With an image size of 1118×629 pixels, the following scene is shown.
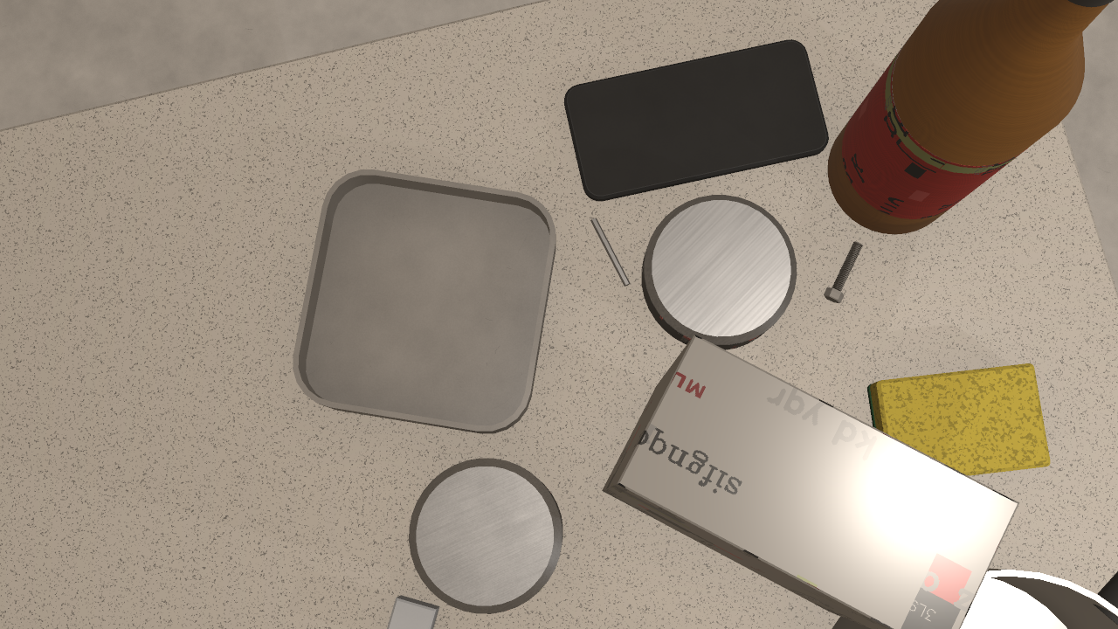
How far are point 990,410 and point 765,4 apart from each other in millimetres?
271

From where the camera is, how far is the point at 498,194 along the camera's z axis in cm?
72.0

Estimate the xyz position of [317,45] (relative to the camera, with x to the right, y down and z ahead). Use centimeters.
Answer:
(-28.1, -31.3, 147.6)

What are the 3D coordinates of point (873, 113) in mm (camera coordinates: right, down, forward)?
(157, -101, 634)

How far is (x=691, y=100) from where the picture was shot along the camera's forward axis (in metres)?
0.743

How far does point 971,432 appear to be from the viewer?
0.696 meters

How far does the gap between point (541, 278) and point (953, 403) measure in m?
0.240

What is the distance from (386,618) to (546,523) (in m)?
0.153

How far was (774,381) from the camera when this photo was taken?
504mm

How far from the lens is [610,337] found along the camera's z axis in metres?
0.731

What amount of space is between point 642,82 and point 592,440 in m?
0.212

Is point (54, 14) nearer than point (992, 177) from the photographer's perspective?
No

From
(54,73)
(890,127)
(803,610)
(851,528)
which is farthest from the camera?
(54,73)

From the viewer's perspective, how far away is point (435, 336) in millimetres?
729

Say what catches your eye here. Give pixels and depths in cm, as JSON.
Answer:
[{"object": "bolt", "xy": [843, 274], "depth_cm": 72.8}]

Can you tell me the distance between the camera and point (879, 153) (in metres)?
0.639

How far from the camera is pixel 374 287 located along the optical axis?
733 mm
